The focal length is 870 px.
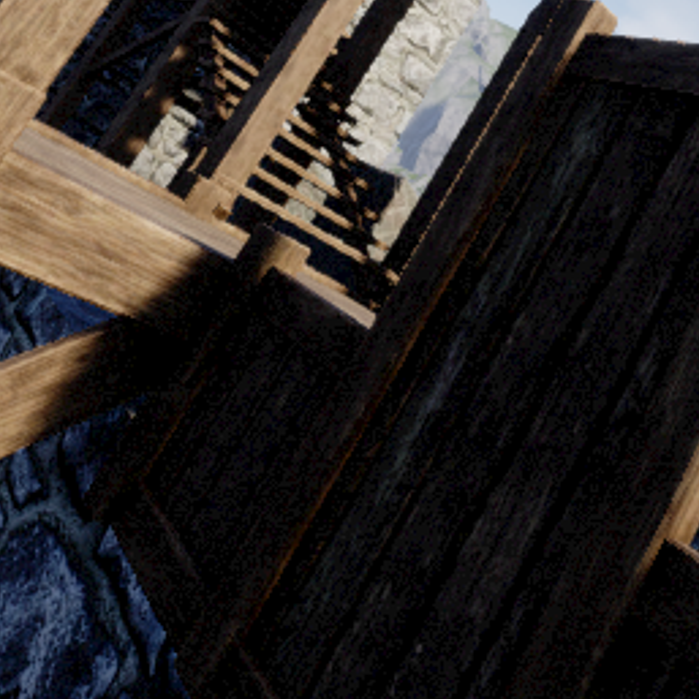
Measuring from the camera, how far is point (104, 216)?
10.2 ft

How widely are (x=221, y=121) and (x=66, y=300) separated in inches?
91.2

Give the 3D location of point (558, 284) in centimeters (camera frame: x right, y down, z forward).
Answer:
(54, -16, 220)

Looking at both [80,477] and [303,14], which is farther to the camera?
[303,14]

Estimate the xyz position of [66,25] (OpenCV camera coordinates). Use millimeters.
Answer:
(-878, -1029, 2843)

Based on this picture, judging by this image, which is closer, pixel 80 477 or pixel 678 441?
pixel 678 441

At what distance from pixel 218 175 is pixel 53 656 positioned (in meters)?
3.66

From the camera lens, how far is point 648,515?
1739mm

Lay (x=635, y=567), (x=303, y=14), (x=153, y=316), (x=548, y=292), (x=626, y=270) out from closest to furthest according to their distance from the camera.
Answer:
(x=635, y=567), (x=626, y=270), (x=548, y=292), (x=153, y=316), (x=303, y=14)

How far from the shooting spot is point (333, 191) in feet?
24.9

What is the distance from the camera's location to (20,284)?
17.9 ft

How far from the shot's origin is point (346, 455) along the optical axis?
259 centimetres

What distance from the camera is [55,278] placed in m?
3.13

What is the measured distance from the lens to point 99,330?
11.0 ft

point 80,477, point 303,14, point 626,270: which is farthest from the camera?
point 303,14

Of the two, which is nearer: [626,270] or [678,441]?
[678,441]

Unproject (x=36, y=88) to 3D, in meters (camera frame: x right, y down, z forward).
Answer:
(-0.96, -0.83, 2.88)

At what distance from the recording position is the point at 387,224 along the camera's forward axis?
10.0 meters

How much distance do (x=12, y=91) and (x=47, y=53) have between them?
0.15 meters

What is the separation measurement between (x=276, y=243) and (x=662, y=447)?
1.86 m

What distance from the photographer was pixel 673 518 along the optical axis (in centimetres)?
172

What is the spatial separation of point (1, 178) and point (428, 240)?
4.41 feet

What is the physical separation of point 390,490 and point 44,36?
1.75m
